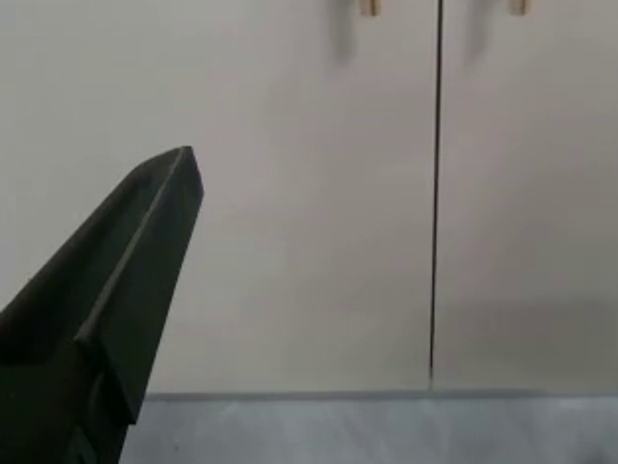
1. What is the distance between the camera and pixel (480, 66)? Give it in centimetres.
I'd say 38.3 cm.
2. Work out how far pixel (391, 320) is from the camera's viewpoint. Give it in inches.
I'd say 23.5 in.
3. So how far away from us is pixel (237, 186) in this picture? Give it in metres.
Approximately 0.476 m.
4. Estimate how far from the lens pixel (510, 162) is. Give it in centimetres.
43.9 cm or so.
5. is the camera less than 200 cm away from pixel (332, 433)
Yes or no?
yes
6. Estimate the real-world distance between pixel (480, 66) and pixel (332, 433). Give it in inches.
It's about 21.4 in.
